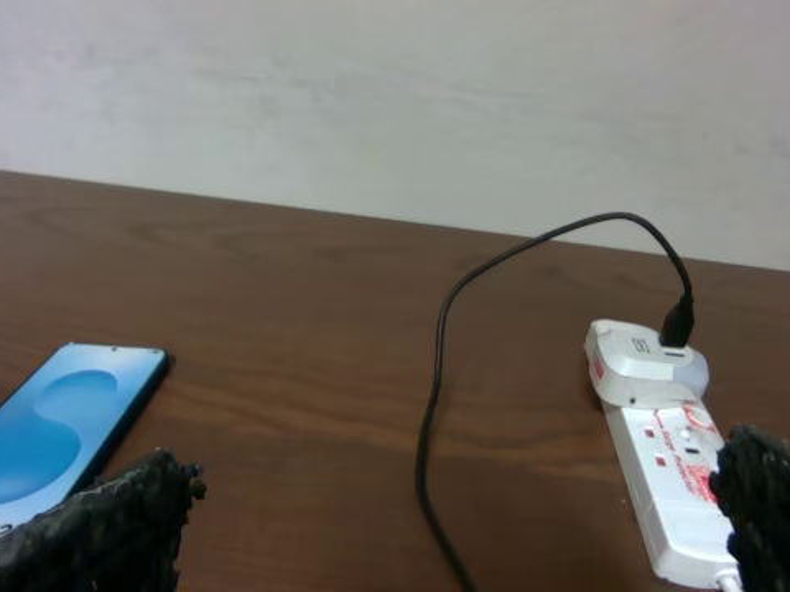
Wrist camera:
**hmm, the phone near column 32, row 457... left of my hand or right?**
For alignment with the phone near column 32, row 457, the direction of travel is left.

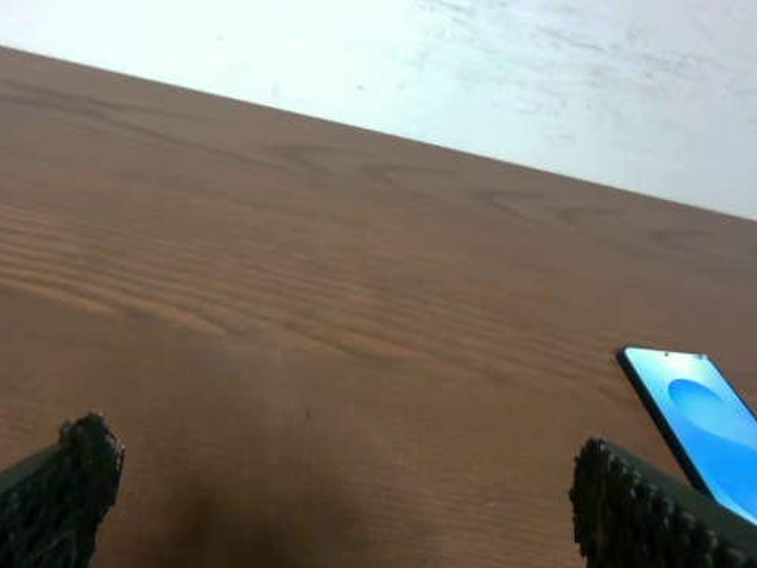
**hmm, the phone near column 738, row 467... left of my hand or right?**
For alignment with the phone near column 738, row 467, the direction of travel is right.

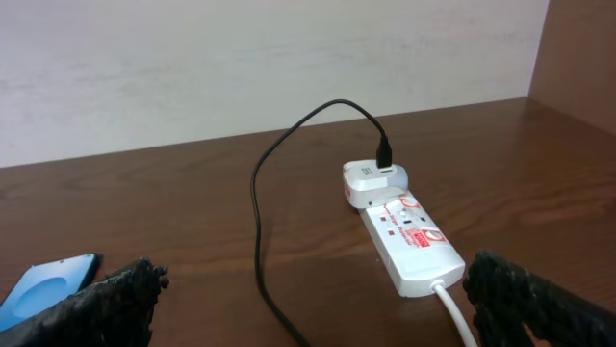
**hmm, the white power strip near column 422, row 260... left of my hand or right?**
For alignment with the white power strip near column 422, row 260, the direction of travel is right.

